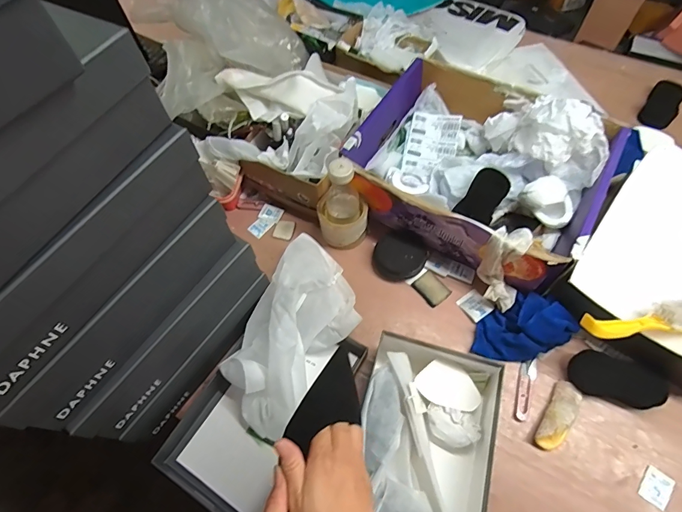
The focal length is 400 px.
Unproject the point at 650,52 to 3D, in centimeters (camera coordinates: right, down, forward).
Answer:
(148.5, -97.5, 190.8)

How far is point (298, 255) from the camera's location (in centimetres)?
64.5

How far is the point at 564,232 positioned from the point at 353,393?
0.472m

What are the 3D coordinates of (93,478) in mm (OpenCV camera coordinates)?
(-741, 665, 1190)

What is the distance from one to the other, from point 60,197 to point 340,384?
32.4cm

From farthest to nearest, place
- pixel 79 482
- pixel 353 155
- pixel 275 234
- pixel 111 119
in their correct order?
pixel 79 482 > pixel 275 234 > pixel 353 155 > pixel 111 119

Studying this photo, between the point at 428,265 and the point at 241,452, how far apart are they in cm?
44.6

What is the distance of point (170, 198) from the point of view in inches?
16.09

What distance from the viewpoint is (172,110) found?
73.1cm

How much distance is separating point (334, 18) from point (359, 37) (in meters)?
0.139

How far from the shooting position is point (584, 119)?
0.681 meters

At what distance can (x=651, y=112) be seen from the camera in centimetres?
87.4

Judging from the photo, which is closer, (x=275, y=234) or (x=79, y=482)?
(x=275, y=234)

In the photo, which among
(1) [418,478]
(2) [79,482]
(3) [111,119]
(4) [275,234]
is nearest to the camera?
(3) [111,119]

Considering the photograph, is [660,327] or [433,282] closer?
[660,327]

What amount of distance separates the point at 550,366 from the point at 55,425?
0.678 meters

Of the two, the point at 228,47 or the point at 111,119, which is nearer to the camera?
the point at 111,119

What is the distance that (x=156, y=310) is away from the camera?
0.483 meters

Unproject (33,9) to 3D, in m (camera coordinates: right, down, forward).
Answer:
(-0.189, -0.151, 0.244)

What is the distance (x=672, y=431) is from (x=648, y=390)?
65 millimetres

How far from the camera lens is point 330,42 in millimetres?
948

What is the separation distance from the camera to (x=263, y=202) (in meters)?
0.817

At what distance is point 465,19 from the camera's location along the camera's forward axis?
1.046 metres
